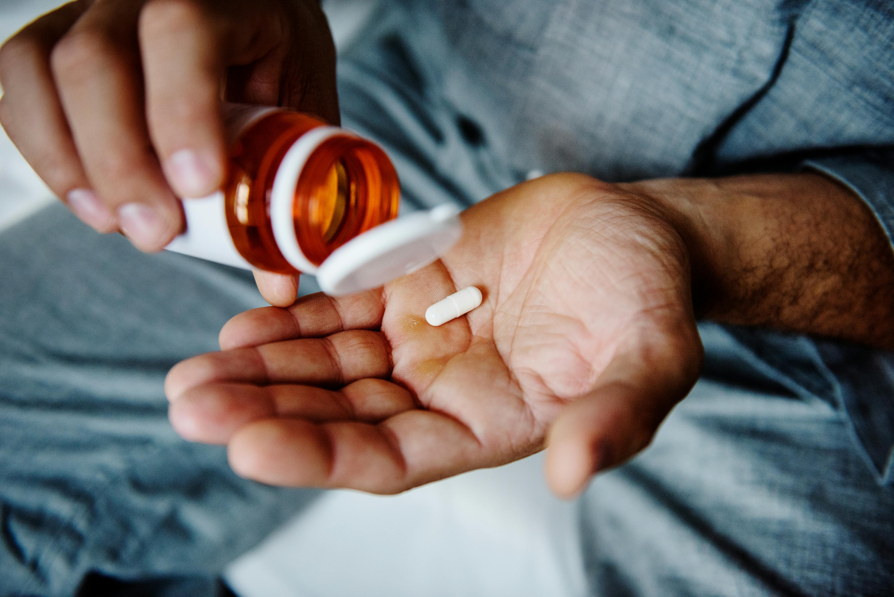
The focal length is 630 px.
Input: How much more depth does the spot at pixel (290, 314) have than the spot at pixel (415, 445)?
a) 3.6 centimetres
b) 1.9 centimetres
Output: a
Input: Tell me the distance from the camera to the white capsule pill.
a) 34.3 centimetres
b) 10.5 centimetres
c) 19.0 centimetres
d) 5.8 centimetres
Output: c
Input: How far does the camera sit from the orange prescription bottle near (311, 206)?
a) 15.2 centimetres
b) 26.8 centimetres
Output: a
